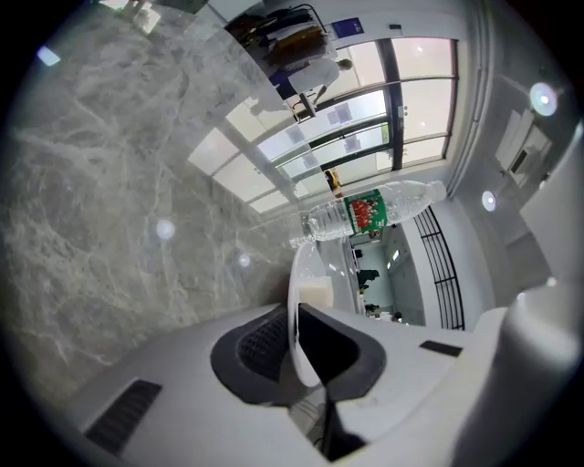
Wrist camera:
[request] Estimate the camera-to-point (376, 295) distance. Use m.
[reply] 4.22 m.
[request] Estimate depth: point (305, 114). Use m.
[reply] 2.30 m, roughly.
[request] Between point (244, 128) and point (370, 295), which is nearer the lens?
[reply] That's point (244, 128).
